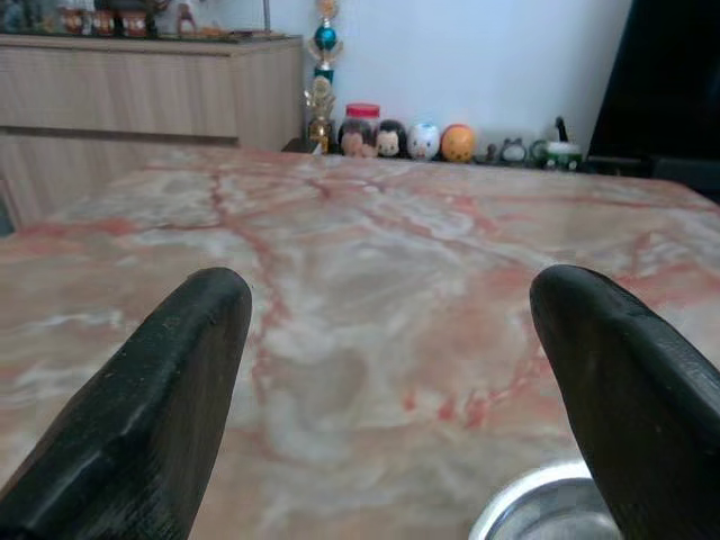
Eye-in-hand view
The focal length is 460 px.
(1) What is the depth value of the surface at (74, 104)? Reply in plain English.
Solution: The surface at (74, 104) is at a depth of 91.6 cm.
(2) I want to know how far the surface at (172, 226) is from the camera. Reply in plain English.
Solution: The camera sees the surface at (172, 226) at a depth of 51.4 cm.
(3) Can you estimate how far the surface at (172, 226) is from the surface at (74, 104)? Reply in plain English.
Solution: Measured point to point, the surface at (74, 104) and the surface at (172, 226) are 61.6 cm apart.
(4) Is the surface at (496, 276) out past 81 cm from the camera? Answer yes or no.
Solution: no
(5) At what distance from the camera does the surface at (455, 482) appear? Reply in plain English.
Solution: The surface at (455, 482) is at a depth of 23.8 cm.
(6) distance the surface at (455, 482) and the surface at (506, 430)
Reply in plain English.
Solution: The distance of the surface at (455, 482) from the surface at (506, 430) is about 5.1 cm.
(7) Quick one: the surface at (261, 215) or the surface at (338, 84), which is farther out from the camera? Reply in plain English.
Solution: Between the surface at (338, 84) and the surface at (261, 215), the one lying at greater depth is the surface at (338, 84).
